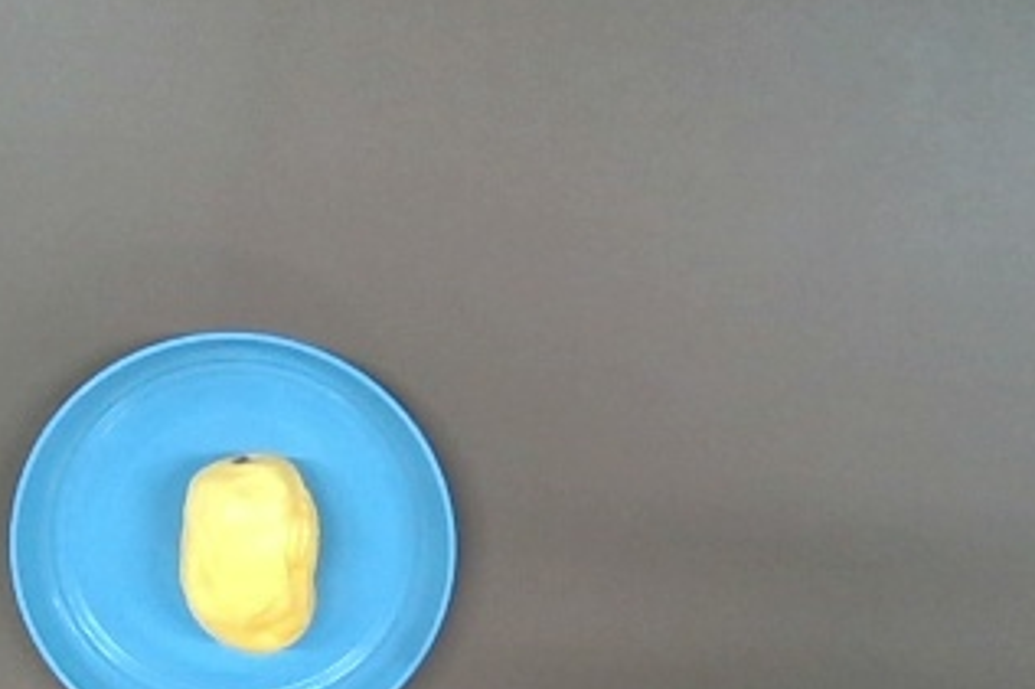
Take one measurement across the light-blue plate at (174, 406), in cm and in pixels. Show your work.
True span ≈ 20.0 cm
Edges: (11, 546), (455, 546)
Span in pixels = 455 - 11 = 444 px
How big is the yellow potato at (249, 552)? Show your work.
True span ≈ 8.8 cm
Edges: (249, 455), (249, 651)
Span in pixels = 651 - 455 = 196 px
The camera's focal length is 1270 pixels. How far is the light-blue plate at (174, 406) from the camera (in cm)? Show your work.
Distance = focal length × true span / span in pixels = 1270 × 20.0 / 444 = 57.2 cm
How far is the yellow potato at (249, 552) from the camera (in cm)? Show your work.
Distance = focal length × true span / span in pixels = 1270 × 8.8 / 196 = 57.0 cm
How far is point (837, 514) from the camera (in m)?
0.600
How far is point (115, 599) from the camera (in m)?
0.586
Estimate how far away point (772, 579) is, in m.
0.605
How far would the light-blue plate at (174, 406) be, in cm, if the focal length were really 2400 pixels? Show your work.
Distance = focal length × true span / span in pixels = 2400 × 20.0 / 444 = 108.1 cm
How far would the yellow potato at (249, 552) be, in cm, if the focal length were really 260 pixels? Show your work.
Distance = focal length × true span / span in pixels = 260 × 8.8 / 196 = 11.7 cm
